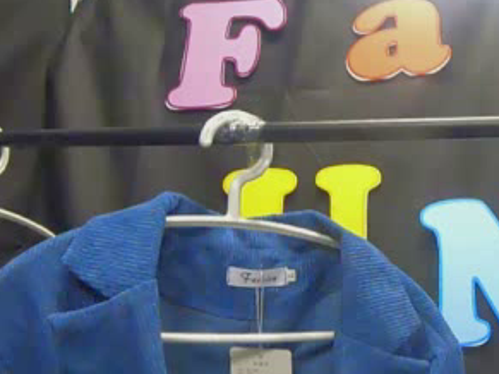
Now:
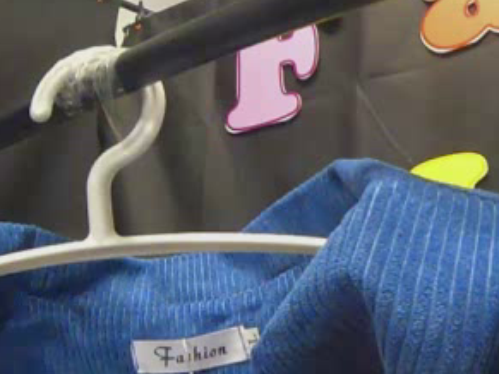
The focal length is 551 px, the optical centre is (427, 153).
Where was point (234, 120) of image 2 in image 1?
[174, 99]
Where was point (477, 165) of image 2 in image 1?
[372, 176]
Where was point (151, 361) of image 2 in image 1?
[238, 279]
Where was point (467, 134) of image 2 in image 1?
[367, 150]
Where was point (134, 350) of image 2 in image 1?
[229, 272]
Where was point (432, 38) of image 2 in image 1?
[355, 67]
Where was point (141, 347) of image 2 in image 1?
[233, 270]
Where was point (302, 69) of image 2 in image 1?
[242, 68]
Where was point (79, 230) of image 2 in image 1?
[20, 173]
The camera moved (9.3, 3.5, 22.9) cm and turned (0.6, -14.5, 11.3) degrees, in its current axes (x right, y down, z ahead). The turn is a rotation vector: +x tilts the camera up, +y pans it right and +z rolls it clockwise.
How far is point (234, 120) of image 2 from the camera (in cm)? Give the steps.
Match in image 1: (174, 99)
Lens distortion: too large to triangulate
Depth: about 99.3 cm
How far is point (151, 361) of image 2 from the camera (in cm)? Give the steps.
Match in image 1: (238, 279)
Lens distortion: too large to triangulate
Depth: about 18.7 cm
